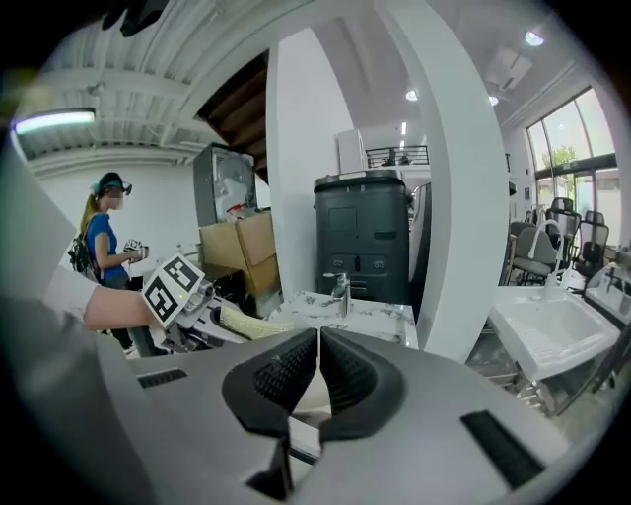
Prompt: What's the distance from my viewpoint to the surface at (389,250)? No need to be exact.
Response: About 30 inches

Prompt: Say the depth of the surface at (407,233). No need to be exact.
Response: About 30 inches

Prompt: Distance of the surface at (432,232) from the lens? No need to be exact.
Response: About 22 inches

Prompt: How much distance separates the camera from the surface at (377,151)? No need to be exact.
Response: About 193 inches

